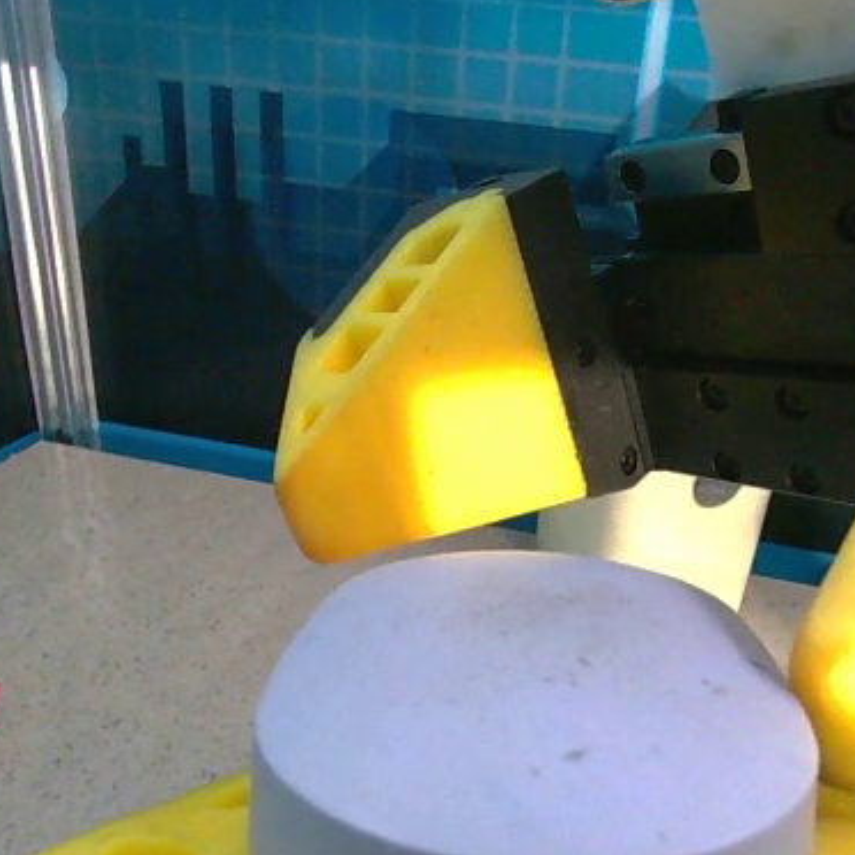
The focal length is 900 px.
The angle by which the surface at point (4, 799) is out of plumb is 90 deg.
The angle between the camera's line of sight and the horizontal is 22 deg.
